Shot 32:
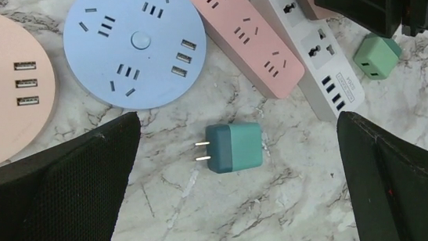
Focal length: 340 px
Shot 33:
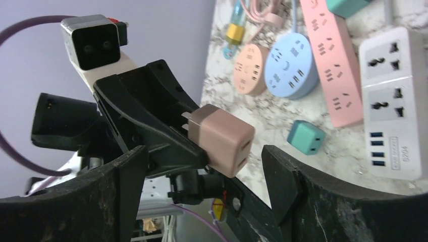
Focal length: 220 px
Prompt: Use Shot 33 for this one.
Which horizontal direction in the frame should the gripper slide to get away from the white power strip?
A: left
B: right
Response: A: left

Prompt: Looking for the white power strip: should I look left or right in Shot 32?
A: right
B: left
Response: A: right

